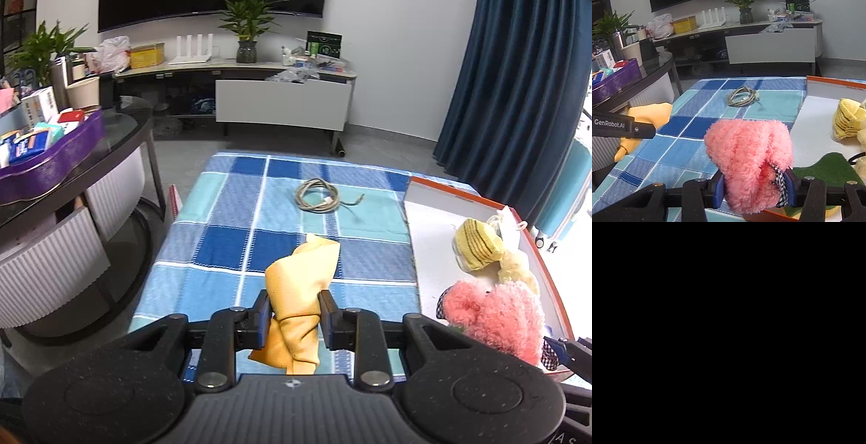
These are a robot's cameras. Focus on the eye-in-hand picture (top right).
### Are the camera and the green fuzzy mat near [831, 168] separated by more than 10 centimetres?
yes

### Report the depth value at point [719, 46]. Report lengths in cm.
155.2 centimetres

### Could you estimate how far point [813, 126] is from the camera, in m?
0.334 metres

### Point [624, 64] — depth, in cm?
64.0 centimetres

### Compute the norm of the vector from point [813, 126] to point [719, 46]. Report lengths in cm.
135.7 centimetres

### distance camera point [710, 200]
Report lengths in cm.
9.1 centimetres

